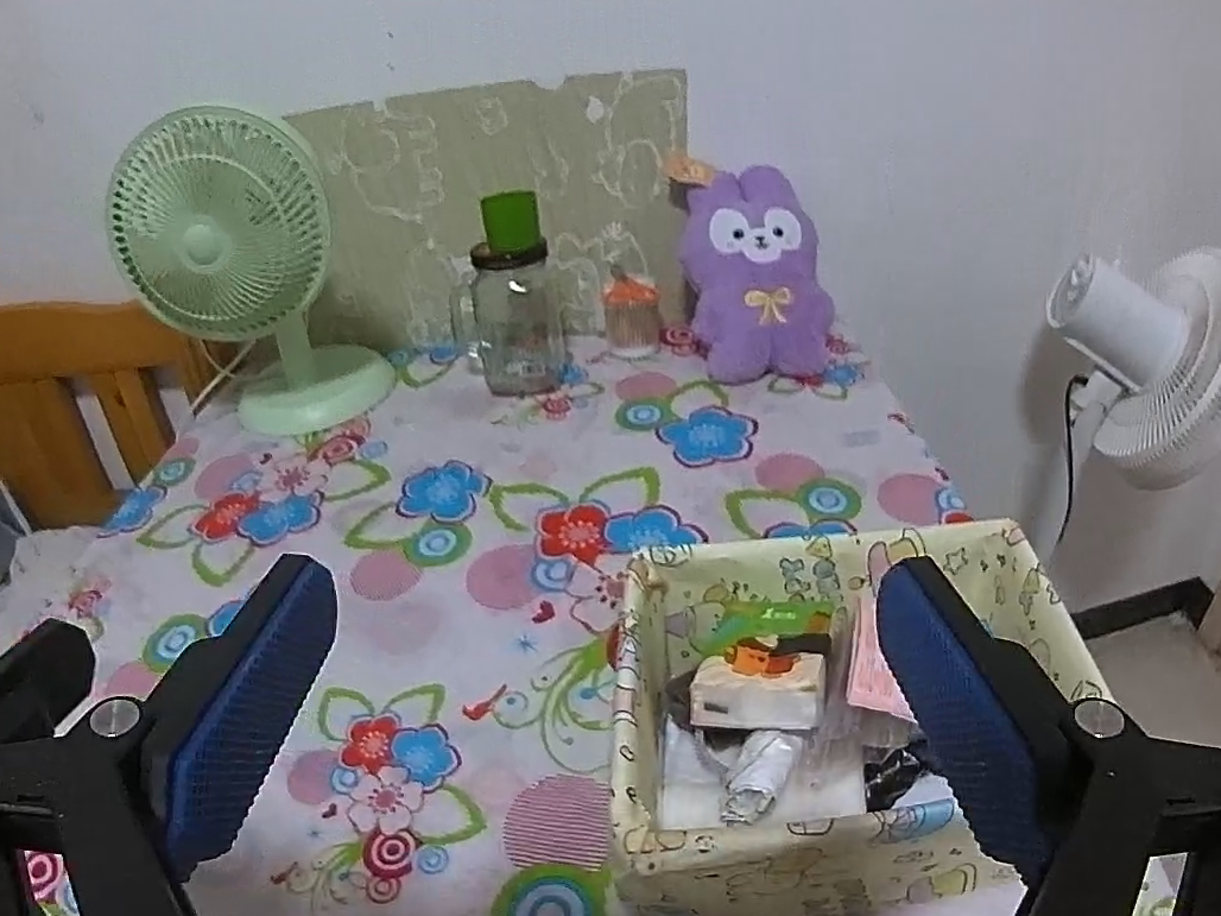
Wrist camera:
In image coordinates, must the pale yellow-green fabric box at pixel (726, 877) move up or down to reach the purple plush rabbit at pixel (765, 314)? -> up
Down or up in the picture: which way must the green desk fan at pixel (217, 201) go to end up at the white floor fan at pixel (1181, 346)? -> down
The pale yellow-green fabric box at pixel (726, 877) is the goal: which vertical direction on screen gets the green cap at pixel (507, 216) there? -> down
